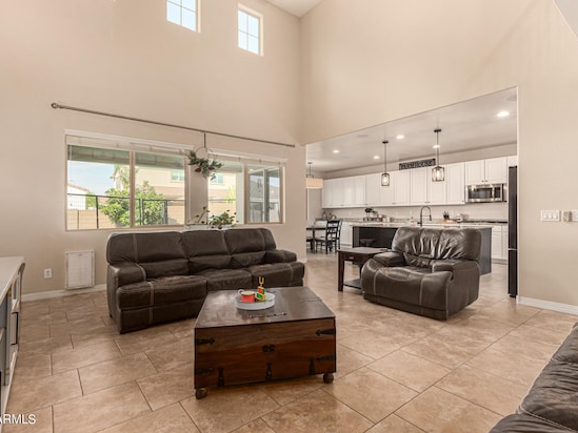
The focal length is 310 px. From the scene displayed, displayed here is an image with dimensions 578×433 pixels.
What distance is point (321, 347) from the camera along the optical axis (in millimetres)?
2065

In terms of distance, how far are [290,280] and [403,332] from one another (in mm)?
1658

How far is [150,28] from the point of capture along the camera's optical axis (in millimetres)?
5053

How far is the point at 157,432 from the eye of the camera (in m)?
1.63

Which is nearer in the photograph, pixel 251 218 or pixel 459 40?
pixel 459 40

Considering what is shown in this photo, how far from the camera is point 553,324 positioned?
3.06 m

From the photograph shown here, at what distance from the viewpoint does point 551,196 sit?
3.50 meters

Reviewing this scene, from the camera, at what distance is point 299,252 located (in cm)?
697

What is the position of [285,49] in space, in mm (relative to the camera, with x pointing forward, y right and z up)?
(6741, -61, 3598)

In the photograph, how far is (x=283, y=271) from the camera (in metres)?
4.05

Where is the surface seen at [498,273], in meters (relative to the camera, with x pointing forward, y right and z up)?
(5.60, 3.83, -1.05)

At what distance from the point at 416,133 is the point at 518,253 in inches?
123

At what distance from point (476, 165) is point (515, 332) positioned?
529cm

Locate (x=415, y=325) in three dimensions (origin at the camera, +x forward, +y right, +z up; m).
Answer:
(3.08, 1.26, -1.08)

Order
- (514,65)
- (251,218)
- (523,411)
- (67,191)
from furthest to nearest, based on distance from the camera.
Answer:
(251,218) > (67,191) > (514,65) > (523,411)

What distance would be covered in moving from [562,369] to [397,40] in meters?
5.13

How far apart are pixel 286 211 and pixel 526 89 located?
14.7ft

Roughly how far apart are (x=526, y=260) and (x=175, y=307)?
13.4ft

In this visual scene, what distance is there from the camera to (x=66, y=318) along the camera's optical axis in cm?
342

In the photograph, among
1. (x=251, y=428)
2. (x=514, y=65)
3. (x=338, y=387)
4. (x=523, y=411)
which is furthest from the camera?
(x=514, y=65)

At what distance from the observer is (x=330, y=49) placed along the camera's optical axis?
20.5ft

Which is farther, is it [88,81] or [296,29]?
[296,29]

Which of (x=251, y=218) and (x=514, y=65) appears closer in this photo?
(x=514, y=65)
